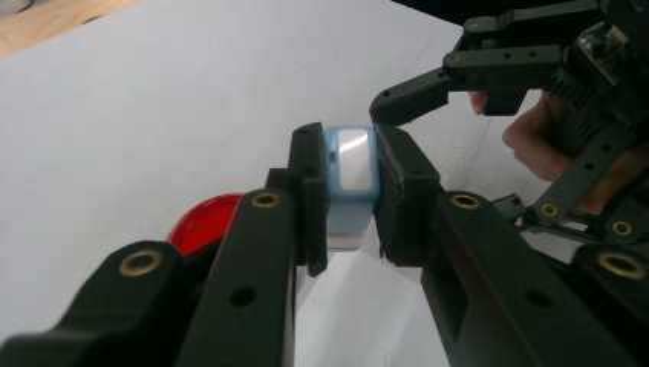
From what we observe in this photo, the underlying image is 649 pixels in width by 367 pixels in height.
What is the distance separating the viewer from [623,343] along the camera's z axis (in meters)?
0.054

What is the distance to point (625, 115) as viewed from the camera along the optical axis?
0.129 meters

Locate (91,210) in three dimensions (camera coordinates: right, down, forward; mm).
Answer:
(-149, 17, 210)

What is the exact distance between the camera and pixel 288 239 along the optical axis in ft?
0.223

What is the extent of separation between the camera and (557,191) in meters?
0.128

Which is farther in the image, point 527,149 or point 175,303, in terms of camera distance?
point 527,149

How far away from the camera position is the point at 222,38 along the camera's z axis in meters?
0.339

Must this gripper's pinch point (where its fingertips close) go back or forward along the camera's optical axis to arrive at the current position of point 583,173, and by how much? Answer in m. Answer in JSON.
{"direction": "forward", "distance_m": 0.019}

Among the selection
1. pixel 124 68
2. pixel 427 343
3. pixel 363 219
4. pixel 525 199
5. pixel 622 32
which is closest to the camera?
pixel 363 219

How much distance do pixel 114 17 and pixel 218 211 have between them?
274 mm

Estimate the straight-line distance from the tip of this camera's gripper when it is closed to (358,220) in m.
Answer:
0.019

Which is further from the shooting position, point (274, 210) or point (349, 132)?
point (349, 132)

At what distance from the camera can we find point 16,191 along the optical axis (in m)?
0.211

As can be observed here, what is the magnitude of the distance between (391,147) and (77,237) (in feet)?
0.659

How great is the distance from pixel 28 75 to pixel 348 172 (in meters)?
0.316

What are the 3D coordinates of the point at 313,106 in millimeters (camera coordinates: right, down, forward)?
(-10, -69, 294)

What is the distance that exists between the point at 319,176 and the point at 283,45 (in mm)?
297

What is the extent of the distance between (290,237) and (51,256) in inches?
7.74

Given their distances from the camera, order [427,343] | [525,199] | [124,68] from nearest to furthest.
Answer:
[427,343], [525,199], [124,68]

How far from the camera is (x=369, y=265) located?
0.693ft

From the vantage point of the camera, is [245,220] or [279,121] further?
[279,121]

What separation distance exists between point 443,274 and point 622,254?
35mm

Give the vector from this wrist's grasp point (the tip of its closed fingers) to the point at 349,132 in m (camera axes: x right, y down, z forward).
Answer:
(0.004, -0.013, 0.003)

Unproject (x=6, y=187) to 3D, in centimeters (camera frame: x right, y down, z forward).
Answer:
(-20.4, 0.2, 21.2)

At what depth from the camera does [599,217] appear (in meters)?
0.126

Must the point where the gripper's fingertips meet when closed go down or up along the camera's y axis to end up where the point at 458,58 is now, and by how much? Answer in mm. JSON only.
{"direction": "up", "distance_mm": 56}

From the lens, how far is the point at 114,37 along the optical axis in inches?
12.49
